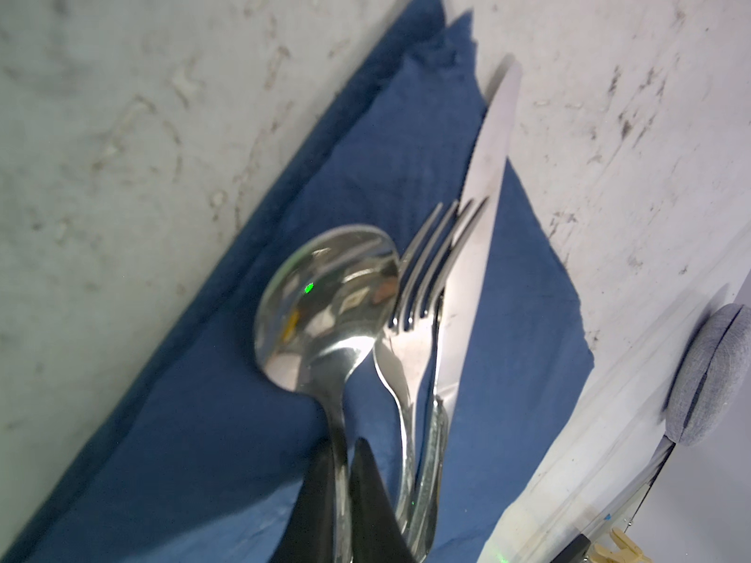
to avoid bumping into the dark navy paper napkin @ (196, 464), should the gripper go left or right?
=> right
Moving the knife @ (484, 184) toward the dark navy paper napkin @ (196, 464): is that a move to the left or to the right in this view?
=> left
Across the image, toward the dark navy paper napkin @ (196, 464), which way does the fork @ (420, 302) need to go? Left or right?
=> left
With a forward move of 1.5 inches, do the fingertips end up beyond where they'd be level with the fork @ (420, 302)? Return a boolean.
=> True
Does the fork @ (420, 302) need to move down or up in the image so that it reaches the knife @ (484, 184)?
=> up
